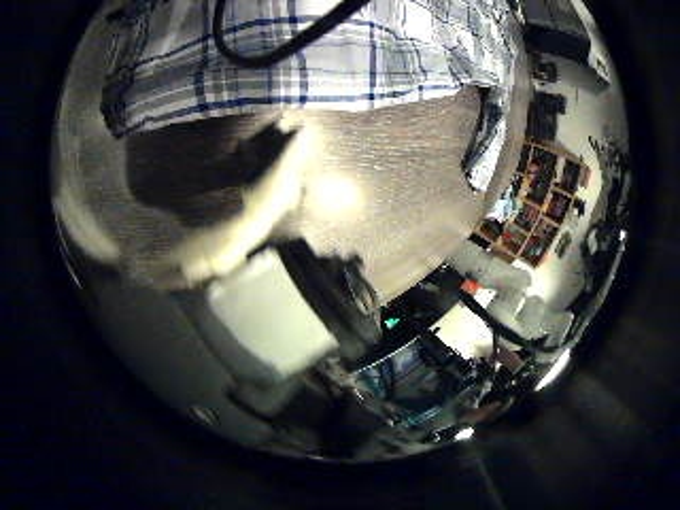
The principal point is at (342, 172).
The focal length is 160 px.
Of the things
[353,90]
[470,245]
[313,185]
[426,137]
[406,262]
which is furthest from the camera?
[470,245]

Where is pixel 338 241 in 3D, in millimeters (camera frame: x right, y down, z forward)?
(-3, 48, 106)

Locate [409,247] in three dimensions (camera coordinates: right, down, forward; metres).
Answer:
(0.072, 0.082, 0.157)

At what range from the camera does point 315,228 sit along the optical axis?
0.094 meters

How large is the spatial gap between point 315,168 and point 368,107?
0.040m

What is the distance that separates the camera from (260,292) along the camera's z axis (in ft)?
0.297

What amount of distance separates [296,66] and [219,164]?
0.170 feet

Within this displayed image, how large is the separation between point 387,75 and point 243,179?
8.1 centimetres

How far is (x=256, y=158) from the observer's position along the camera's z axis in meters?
0.067

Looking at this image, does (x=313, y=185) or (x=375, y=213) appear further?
(x=375, y=213)

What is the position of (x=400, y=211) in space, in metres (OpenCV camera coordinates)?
(0.048, 0.032, 0.126)

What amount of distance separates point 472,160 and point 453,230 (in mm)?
129

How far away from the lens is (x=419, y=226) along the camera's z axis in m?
0.151

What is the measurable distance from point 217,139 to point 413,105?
112 mm

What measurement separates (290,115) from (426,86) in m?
0.072

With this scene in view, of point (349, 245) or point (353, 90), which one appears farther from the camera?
point (349, 245)

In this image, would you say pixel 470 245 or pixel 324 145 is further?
pixel 470 245

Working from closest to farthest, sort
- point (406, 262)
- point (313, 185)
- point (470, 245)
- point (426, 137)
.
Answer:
point (313, 185), point (426, 137), point (406, 262), point (470, 245)

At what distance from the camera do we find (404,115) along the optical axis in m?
0.096

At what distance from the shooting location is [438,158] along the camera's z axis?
5.04 inches

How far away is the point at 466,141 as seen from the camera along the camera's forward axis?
0.145 metres

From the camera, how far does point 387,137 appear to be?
0.314 feet

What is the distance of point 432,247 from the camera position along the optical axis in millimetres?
193
